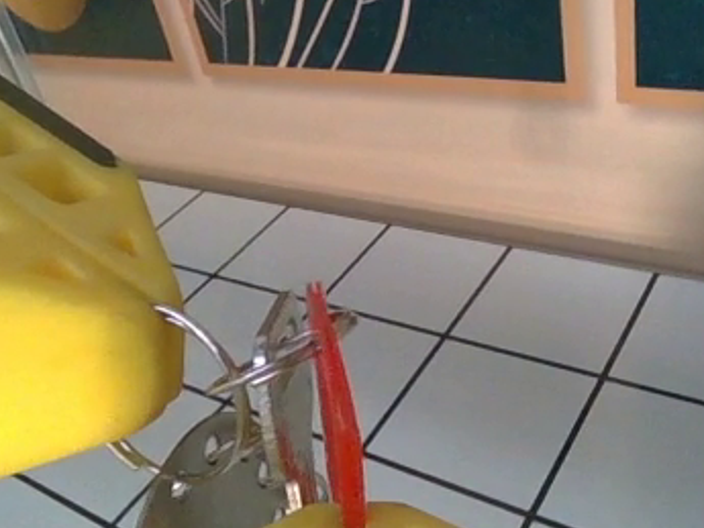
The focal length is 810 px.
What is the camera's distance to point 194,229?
67.5 centimetres

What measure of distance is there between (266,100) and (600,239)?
0.29m

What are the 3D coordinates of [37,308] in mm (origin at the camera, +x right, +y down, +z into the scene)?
(-34, 5, 86)

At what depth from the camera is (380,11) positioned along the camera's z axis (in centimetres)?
54.6

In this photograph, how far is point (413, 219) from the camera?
24.64 inches

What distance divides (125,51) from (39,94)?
0.548ft

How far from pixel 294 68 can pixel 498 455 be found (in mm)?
341

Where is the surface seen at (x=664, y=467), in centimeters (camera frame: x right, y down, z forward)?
(15.3, 10.0, 39.6)

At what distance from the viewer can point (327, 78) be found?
0.61 meters

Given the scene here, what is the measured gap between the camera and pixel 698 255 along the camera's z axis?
1.706 feet

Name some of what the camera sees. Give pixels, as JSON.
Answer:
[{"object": "key", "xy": [339, 420]}]

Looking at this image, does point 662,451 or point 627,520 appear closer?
point 627,520

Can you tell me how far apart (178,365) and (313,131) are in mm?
564

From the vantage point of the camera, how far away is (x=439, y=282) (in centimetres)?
55.0

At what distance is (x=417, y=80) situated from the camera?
0.56 meters

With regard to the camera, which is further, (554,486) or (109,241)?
(554,486)

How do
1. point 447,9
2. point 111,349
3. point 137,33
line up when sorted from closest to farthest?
point 111,349 → point 447,9 → point 137,33

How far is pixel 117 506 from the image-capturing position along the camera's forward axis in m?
0.45
